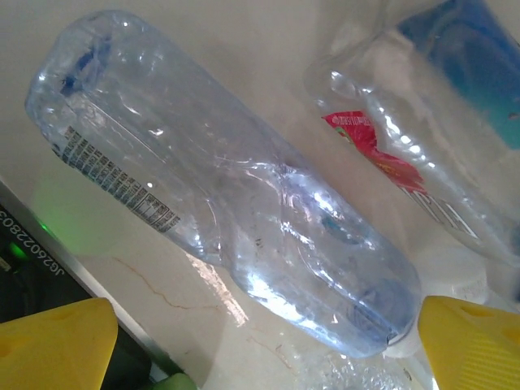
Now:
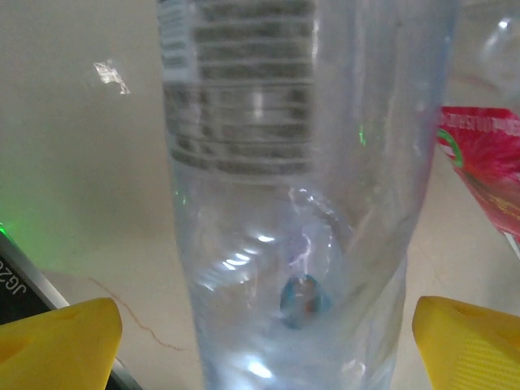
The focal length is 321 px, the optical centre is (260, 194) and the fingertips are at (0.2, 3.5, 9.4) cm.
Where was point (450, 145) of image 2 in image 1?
[346, 136]
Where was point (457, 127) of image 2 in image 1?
[344, 124]
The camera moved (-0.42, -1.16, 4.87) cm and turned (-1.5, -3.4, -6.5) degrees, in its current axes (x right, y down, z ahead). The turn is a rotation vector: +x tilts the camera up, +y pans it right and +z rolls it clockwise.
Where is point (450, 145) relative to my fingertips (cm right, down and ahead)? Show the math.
Same point in image 1: (346, 136)
Lens distortion: small
With the camera's turn undone = (346, 136) rotated by (1.5, 3.4, 6.5) degrees = (374, 138)
Disparity in x = 374 - 450 = -76 px
Pixels from centre = 374 - 260 = 114 px
Depth = (focal length * move right - pixels from centre * move ahead) / disparity = (321 * (-0.42) - 114 * 4.87) / (-76) = (-134.82 - 555.18) / (-76) = -690 / (-76) = 9.1 cm
Right of the camera = (x - centre x) * depth / focal length = (450 - 260) * 9.1 / 321 = 5.4 cm
Down from the camera = (y - centre y) * depth / focal length = (145 - 194) * 9.1 / 321 = -1.4 cm
From the fingertips = (right, down, depth) - fingertips = (5.4, -1.4, 9.1) - (0.2, 3.5, 9.4) = (5.2, -4.9, -0.3) cm
Between the fingers? no
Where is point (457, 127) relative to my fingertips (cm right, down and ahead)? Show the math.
Same point in image 1: (344, 124)
Lens distortion: small
With the camera's turn undone = (344, 124) rotated by (1.5, 3.4, 6.5) degrees = (373, 125)
Disparity in x = 373 - 457 = -84 px
Pixels from centre = 373 - 260 = 113 px
Depth = (focal length * move right - pixels from centre * move ahead) / disparity = (321 * (-0.42) - 113 * 4.87) / (-84) = (-134.82 - 550.31) / (-84) = -685.13 / (-84) = 8.2 cm
Right of the camera = (x - centre x) * depth / focal length = (457 - 260) * 8.2 / 321 = 5.0 cm
Down from the camera = (y - centre y) * depth / focal length = (127 - 194) * 8.2 / 321 = -1.7 cm
From the fingertips = (right, down, depth) - fingertips = (5.0, -1.7, 8.2) - (0.2, 3.5, 9.4) = (4.8, -5.2, -1.2) cm
Between the fingers? no
